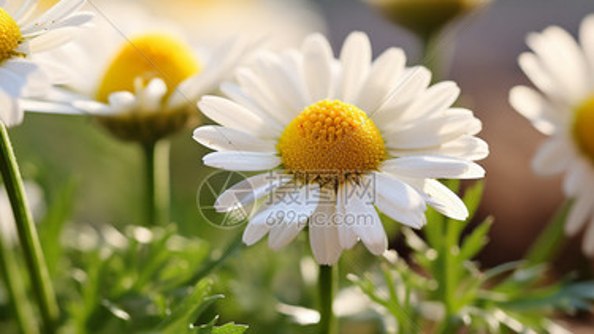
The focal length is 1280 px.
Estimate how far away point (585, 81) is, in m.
0.207
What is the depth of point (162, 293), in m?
0.190
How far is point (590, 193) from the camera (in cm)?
20.0
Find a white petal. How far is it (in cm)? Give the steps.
Position in the image: (433, 168)
Edges: (380, 165), (483, 170)
Apparent size = sqrt((483 - 380)**2 + (170 - 165)**2) = 103 px
Real size ~ 1.3 cm
Depth = focal length * real size / apparent size = 1280 * 1.3 / 103 = 16.2 cm
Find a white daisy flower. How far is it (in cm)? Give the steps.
Position in the image: (338, 144)
Edges: (195, 138), (487, 151)
Apparent size = sqrt((487 - 195)**2 + (151 - 138)**2) = 292 px
Real size ~ 3.9 cm
Depth = focal length * real size / apparent size = 1280 * 3.9 / 292 = 17.1 cm
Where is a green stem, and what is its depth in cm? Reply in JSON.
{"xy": [29, 249], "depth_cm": 17.8}
